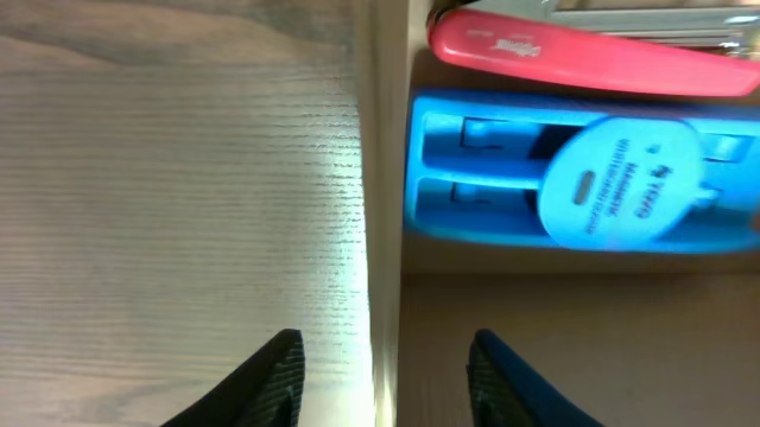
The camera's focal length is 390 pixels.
jaw alignment to the blue magnetic whiteboard duster near (542, 171): Right: 0.055 meters; up: 0.027 meters
fingertip approach offset of the blue magnetic whiteboard duster near (542, 171): 0.054 meters
